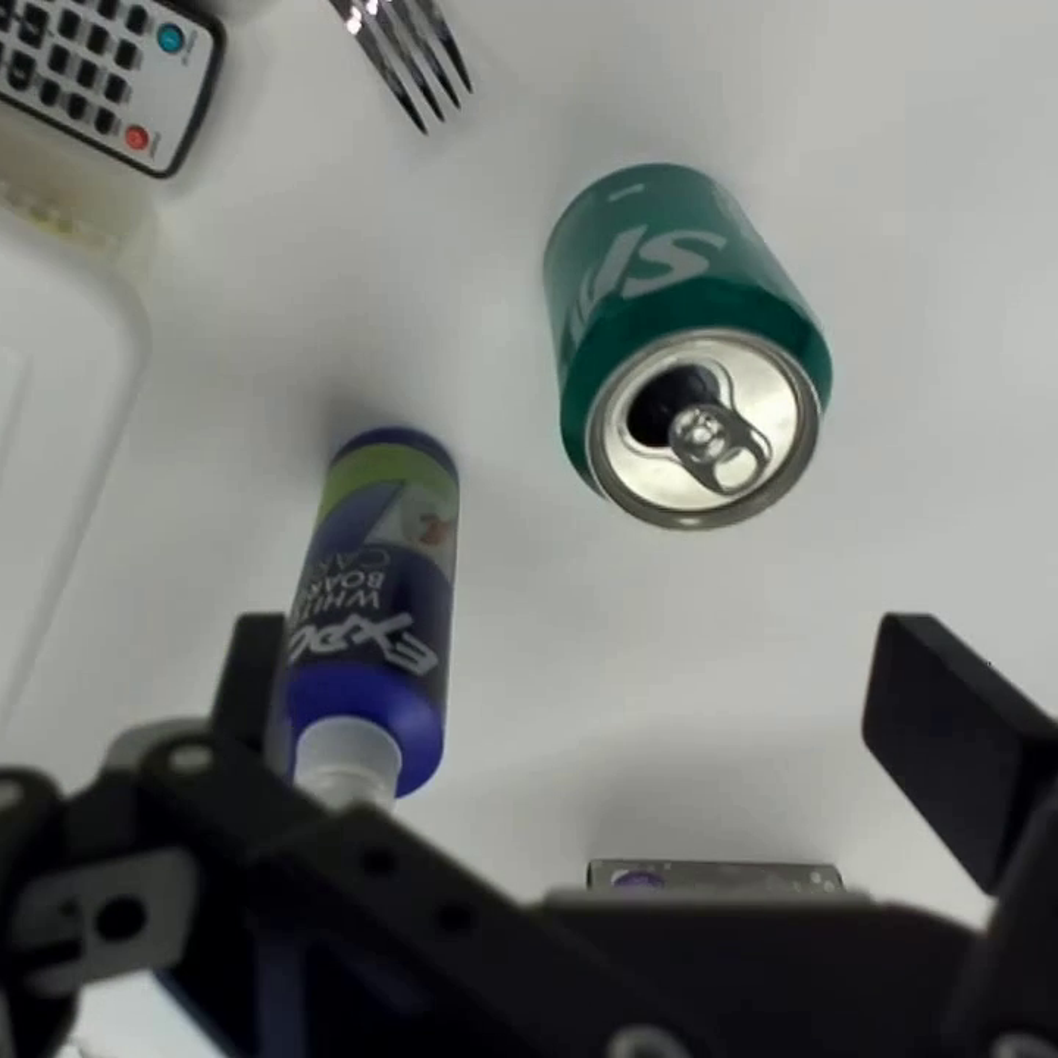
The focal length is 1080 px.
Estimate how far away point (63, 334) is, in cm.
25.1
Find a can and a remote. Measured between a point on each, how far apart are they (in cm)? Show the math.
Can: pixel (694, 362), depth ≈ 24.5 cm
Remote: pixel (100, 63), depth ≈ 31.4 cm
Offset across the image ≈ 18.1 cm
Depth offset = 31.4 - 24.5 = 6.9 cm
Distance = √(offset across the image² + depth offset²) = √(18.1² + 6.9²) = 19.4 cm
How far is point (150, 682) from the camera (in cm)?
46.9
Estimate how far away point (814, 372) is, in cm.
24.5
